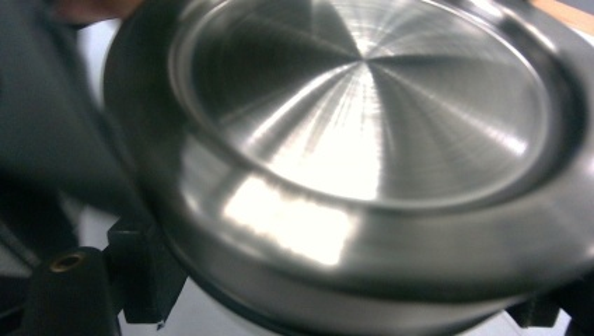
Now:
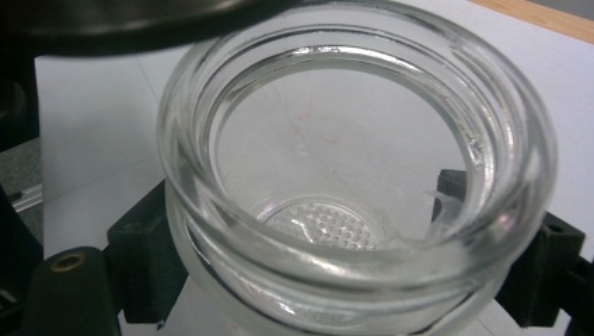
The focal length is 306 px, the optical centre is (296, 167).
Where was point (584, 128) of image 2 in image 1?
out of view
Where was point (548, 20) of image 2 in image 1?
out of view
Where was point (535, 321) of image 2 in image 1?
on the gripper
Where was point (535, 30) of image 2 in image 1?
out of view
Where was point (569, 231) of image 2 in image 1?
on the gripper
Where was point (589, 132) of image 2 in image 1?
out of view
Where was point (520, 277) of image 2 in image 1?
on the gripper
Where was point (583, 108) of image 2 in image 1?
out of view
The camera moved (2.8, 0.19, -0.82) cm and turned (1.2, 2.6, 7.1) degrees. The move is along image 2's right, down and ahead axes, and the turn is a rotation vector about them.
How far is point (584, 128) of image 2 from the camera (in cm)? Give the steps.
In image 1: out of view, so can't triangulate
Estimated depth ≈ 23.2 cm
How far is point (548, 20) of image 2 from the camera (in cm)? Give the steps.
In image 1: out of view, so can't triangulate
Estimated depth ≈ 36.2 cm
